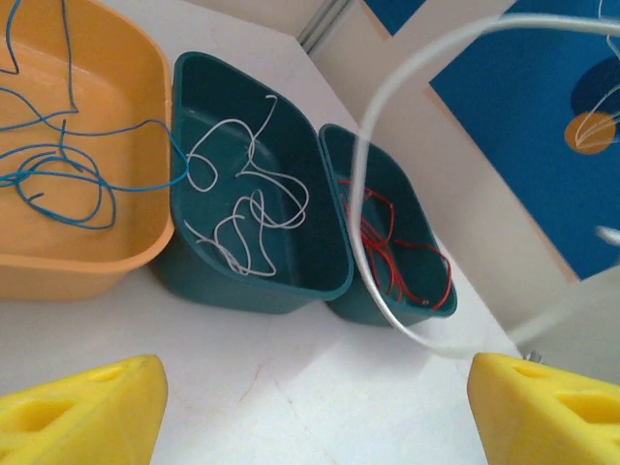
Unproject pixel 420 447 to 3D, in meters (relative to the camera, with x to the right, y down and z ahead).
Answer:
(0.103, 0.202, 0.354)

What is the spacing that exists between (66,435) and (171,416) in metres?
0.199

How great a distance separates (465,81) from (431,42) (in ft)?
0.306

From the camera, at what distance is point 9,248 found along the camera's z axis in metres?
0.223

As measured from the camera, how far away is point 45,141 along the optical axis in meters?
0.275

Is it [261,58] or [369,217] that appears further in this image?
[261,58]

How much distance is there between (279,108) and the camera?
420 mm

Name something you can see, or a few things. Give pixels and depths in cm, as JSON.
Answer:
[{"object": "orange tray", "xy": [145, 254], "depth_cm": 21.0}]

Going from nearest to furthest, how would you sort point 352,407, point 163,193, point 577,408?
1. point 577,408
2. point 163,193
3. point 352,407

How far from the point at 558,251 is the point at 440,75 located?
0.354 metres

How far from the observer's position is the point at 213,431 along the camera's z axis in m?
0.245

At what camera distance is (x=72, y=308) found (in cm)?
23.1

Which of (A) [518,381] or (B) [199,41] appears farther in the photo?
(B) [199,41]

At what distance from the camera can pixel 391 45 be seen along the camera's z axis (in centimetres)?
69.3

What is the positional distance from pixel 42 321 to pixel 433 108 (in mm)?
649

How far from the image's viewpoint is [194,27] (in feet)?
1.665

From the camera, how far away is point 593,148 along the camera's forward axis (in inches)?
21.99

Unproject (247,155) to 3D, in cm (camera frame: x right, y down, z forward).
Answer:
(-7.0, -8.4, 42.1)
